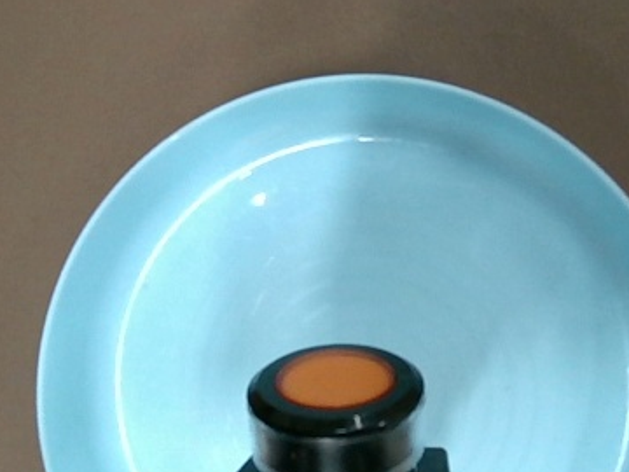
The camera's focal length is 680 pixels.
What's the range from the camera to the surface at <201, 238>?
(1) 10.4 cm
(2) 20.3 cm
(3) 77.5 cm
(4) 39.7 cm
(2) 20.3 cm

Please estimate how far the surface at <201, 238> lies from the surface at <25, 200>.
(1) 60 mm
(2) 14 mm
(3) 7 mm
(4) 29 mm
(1) 60 mm

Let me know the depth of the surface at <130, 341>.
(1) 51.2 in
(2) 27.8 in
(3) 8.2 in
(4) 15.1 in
(3) 8.2 in

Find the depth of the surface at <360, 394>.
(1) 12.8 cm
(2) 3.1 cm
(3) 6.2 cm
(1) 12.8 cm

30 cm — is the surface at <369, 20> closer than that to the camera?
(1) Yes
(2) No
(1) Yes

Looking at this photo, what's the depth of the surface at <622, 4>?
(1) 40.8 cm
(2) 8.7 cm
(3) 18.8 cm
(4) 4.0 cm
(3) 18.8 cm

